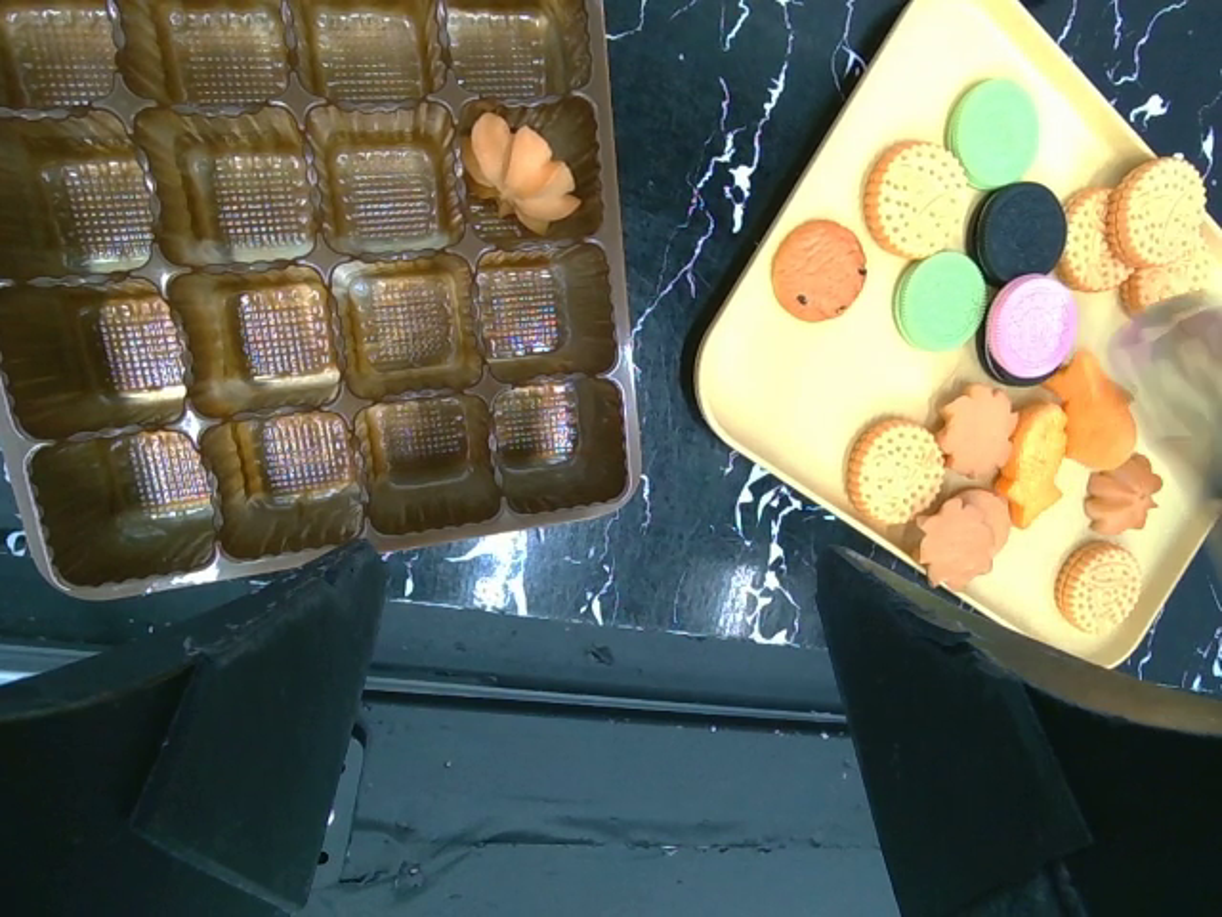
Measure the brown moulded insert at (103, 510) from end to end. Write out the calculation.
Physical size ≈ 5.5 cm
Opposite edges: (42, 519), (211, 496)
Apparent size = √((211 - 42)² + (519 - 496)²) = 171 px
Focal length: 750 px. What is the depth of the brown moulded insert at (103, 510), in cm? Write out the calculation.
Depth = focal length · physical size / apparent size = 750 · 5.5 / 171 = 24.1 cm
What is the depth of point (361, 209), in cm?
25.2
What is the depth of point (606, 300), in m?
0.240
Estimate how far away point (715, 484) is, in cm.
32.5
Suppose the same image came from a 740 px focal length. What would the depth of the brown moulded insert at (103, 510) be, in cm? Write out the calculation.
Depth = focal length · physical size / apparent size = 740 · 5.5 / 171 = 23.8 cm
